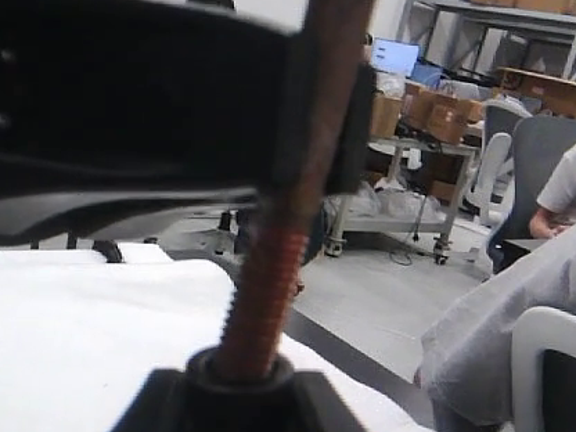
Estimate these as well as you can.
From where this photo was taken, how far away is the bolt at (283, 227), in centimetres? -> about 10.4 cm
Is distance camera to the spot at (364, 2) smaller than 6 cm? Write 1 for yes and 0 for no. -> 0
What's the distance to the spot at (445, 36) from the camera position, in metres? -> about 6.172 m
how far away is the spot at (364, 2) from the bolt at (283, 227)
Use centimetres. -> about 3.4 cm
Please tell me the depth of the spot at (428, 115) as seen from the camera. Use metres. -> about 4.021 m
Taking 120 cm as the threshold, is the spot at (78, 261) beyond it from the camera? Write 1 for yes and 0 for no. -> 0
